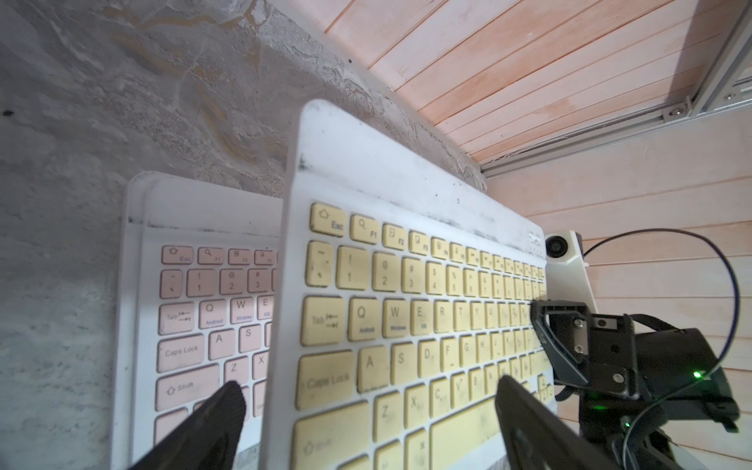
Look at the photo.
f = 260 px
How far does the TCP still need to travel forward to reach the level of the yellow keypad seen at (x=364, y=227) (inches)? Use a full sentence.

For the fingertips to be even with the yellow keypad seen at (x=364, y=227), the arm must advance 1.2 in.

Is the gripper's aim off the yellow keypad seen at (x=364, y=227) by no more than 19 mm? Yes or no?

no

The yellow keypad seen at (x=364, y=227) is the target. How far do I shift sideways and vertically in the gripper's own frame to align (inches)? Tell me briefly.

Move 0.1 in left and 1.8 in up.

